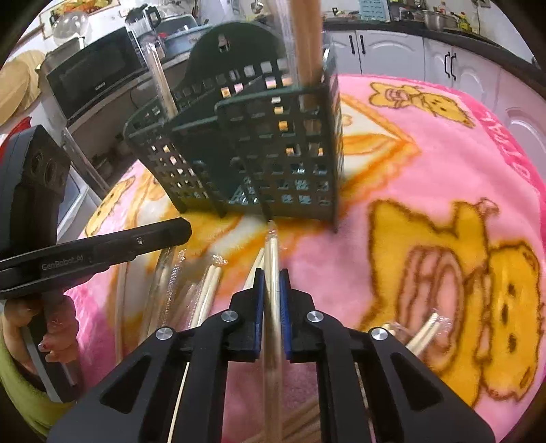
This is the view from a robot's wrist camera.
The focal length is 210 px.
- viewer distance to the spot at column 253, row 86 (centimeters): 13
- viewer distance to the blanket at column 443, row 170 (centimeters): 16
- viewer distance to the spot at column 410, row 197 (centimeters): 15
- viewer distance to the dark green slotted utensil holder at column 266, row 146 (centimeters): 12
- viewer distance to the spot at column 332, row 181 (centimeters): 12
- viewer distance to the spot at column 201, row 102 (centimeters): 15
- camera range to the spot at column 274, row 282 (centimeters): 11
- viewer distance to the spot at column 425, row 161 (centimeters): 17
